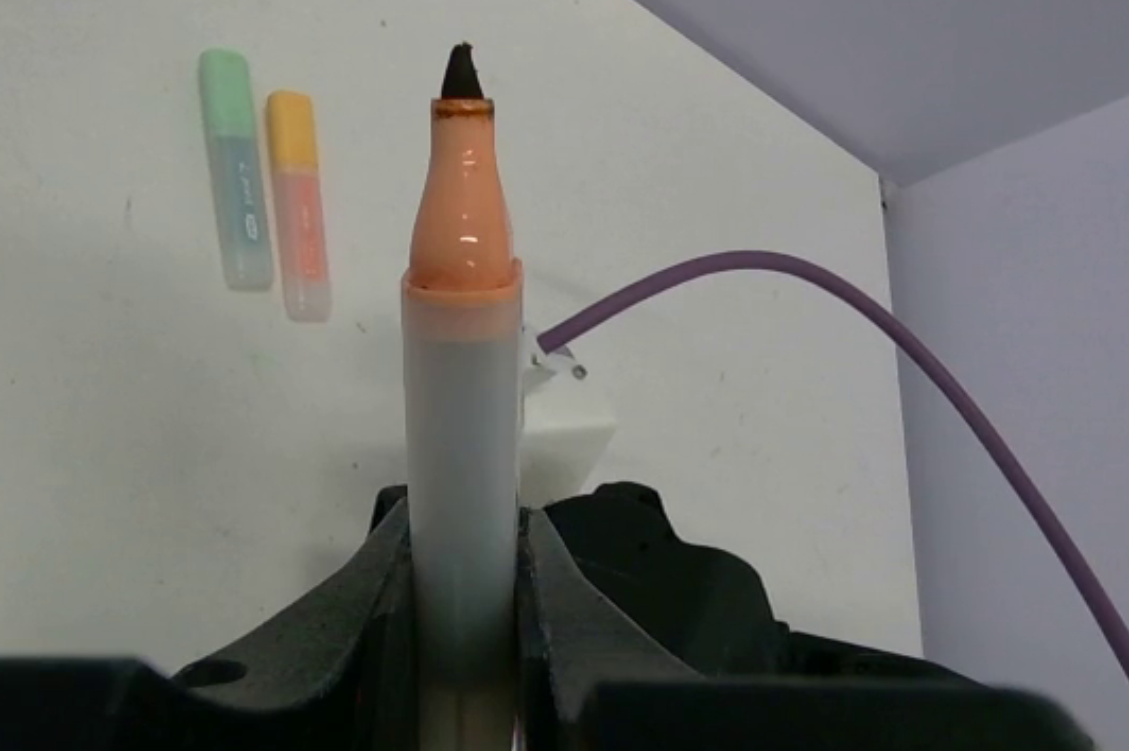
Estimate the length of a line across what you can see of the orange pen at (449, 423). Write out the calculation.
Physical size ≈ 1.4 cm
Opposite edges: (406, 423), (520, 423)
Size in pixels = 520 - 406 = 114 px
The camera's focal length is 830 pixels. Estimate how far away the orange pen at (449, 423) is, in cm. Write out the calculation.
Distance = focal length * physical size / size in pixels = 830 * 1.4 / 114 = 10.2 cm
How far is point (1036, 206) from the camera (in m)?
0.82
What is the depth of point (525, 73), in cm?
56.6
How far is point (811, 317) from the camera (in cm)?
74.8
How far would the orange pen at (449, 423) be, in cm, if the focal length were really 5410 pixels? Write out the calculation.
Distance = focal length * physical size / size in pixels = 5410 * 1.4 / 114 = 66.4 cm
